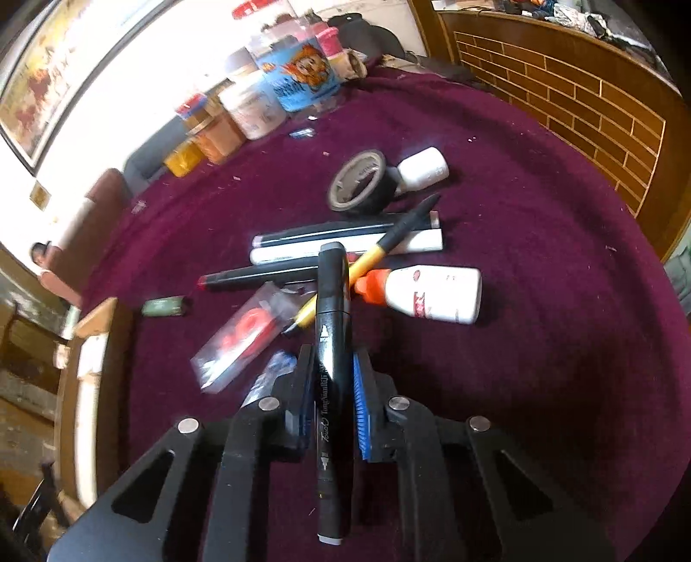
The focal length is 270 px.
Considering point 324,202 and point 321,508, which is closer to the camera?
point 321,508

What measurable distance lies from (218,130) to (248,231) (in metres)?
0.256

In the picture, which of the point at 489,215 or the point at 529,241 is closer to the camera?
the point at 529,241

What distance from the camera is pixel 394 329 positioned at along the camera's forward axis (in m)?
0.144

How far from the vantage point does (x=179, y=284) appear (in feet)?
0.842

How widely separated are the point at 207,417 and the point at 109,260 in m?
0.528

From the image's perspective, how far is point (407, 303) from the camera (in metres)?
0.129

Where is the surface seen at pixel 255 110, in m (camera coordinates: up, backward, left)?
(0.276, -0.349, 0.123)

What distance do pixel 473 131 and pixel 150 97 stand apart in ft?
5.996

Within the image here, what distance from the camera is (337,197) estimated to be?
0.649 ft

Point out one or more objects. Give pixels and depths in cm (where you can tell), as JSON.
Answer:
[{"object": "black marker", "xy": [331, 311], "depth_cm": 12.0}, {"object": "orange cap", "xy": [375, 287], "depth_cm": 14.3}, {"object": "tape roll", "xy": [361, 181]}, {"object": "yellow-and-black pen", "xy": [380, 250], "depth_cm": 15.1}]

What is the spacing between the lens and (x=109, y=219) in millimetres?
1203

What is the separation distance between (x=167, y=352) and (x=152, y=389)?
0.134 ft

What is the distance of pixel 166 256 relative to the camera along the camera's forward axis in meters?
0.306

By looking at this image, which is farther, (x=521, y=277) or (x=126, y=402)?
(x=126, y=402)

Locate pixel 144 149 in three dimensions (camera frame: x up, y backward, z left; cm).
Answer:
(81.8, -117.4, 115.1)

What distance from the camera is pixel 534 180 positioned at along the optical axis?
0.148 meters

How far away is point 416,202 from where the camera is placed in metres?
0.184
